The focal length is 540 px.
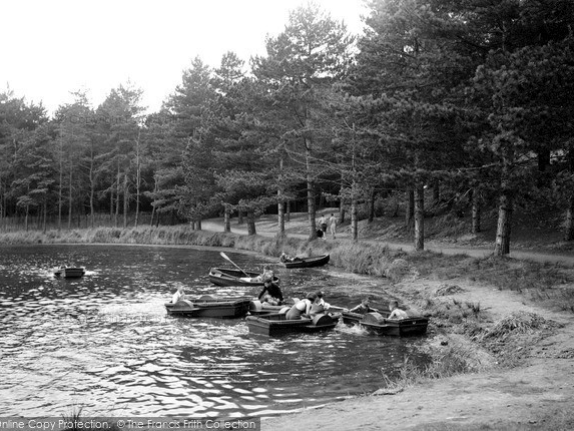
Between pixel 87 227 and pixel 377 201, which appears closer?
pixel 377 201

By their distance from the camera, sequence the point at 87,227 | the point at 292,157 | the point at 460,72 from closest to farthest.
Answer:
1. the point at 460,72
2. the point at 292,157
3. the point at 87,227

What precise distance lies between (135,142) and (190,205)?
18.1 meters

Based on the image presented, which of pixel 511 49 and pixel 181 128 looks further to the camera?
pixel 181 128

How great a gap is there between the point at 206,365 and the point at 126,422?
174 inches

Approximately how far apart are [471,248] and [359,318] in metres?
16.3

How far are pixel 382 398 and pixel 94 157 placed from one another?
68452 millimetres

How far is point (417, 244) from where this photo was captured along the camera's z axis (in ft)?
103

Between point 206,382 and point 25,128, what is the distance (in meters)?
76.6

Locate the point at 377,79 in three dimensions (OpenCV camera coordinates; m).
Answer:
(5.01, -7.55, 29.95)

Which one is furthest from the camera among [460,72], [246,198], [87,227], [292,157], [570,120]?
[87,227]

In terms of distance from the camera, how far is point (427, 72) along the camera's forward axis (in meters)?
24.8

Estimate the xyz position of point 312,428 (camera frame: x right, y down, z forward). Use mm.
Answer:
(406, 3450, 8733)

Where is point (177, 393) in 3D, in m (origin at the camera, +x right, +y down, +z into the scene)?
(-2.47, 4.02, 12.19)

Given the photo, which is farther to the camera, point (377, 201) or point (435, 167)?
point (377, 201)

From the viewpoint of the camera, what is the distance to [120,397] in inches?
471

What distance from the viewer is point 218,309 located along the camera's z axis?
21.2m

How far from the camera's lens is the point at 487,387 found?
34.4ft

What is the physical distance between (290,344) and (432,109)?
12.0 m

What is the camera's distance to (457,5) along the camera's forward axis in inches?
942

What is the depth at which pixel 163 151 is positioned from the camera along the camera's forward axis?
2590 inches

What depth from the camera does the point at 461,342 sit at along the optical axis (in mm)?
16064

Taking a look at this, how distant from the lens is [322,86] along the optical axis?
41.1m
